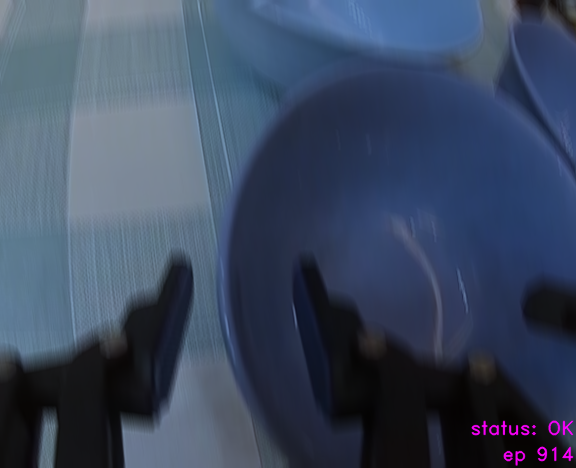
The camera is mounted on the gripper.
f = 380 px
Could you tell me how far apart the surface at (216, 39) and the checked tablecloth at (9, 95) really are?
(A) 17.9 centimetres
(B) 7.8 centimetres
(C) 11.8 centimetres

(A)

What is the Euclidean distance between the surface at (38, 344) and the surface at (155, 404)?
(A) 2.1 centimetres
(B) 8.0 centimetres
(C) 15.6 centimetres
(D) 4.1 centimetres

(C)

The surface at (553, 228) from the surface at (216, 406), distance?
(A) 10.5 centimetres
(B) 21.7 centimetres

(B)

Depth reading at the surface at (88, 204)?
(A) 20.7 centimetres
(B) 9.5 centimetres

(A)

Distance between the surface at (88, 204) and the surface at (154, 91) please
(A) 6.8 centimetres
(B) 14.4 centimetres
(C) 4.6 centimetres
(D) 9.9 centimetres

(D)

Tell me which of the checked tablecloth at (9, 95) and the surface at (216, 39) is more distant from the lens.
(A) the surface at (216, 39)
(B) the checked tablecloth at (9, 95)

(A)

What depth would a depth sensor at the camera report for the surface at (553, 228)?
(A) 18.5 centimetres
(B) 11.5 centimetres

(A)

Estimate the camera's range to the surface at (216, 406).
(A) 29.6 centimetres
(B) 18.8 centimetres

(B)

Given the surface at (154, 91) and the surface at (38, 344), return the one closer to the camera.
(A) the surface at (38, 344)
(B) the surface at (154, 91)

(A)

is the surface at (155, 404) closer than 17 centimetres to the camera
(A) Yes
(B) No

(A)

